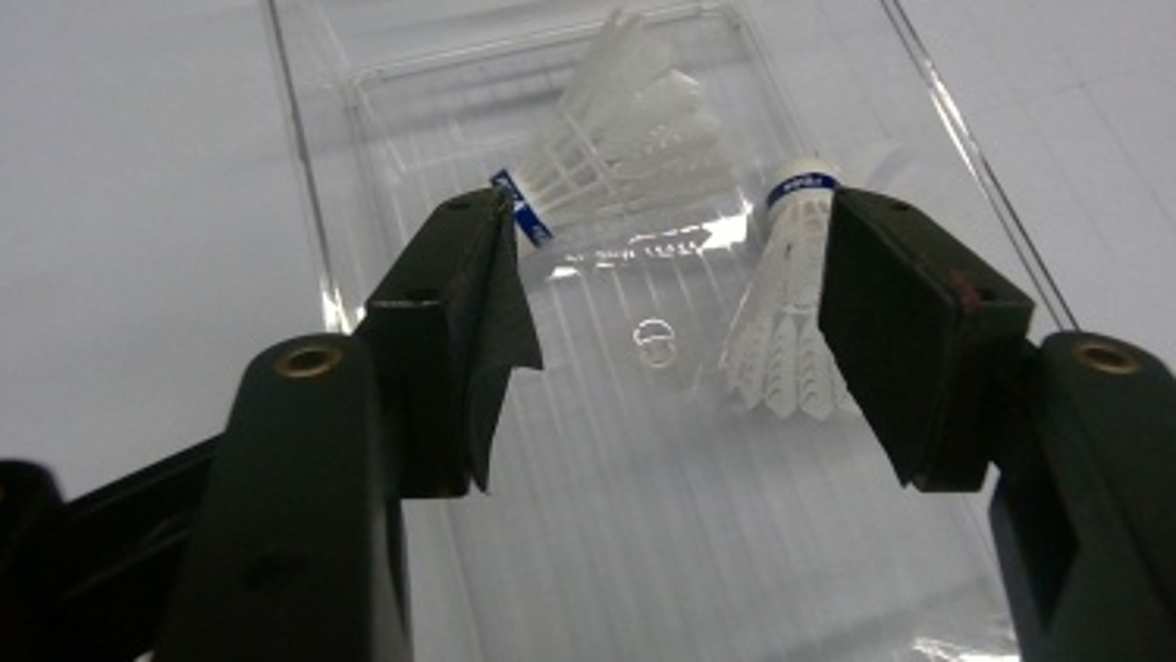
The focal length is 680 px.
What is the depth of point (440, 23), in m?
0.254
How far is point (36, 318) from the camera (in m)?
0.205
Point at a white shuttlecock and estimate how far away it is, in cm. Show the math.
Position in the image: (785, 378)
Endpoints: (773, 187), (794, 408)
Apparent size = √((794 − 773)² + (408 − 187)²) = 222 px
Physical size ≈ 7.0 cm
Distance = focal length × physical size ÷ apparent size = 680 × 7.0 ÷ 222 = 21.4 cm
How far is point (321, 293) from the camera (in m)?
0.215
